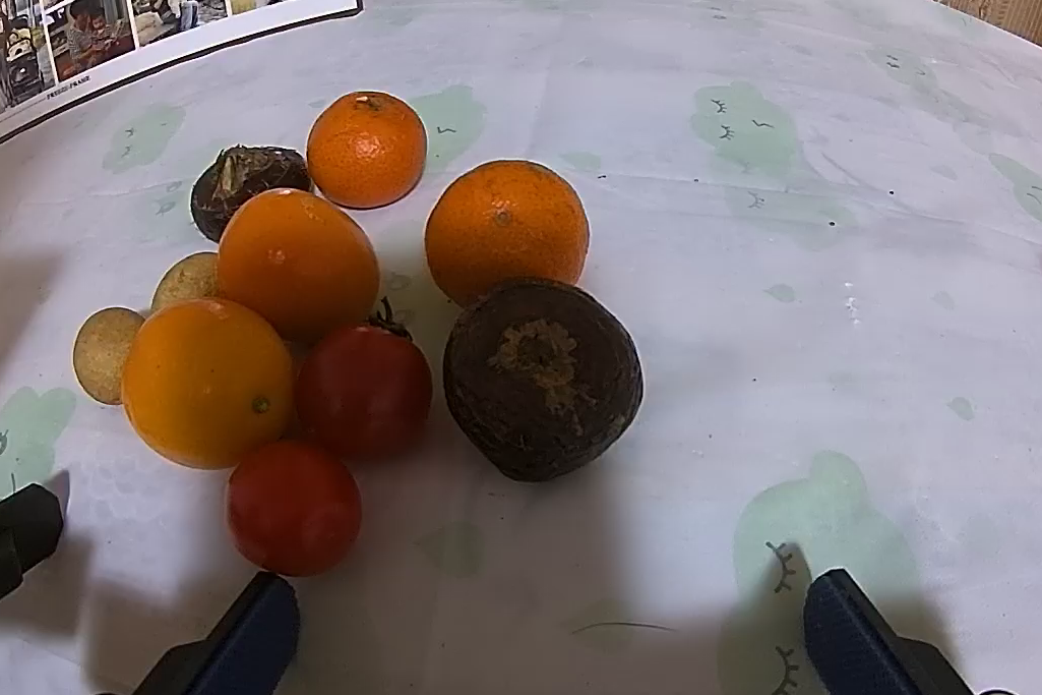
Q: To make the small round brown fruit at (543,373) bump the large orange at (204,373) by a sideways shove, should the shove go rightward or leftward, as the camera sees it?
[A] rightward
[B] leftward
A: B
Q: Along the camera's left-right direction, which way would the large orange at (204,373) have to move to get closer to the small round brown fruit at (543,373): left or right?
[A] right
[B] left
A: A
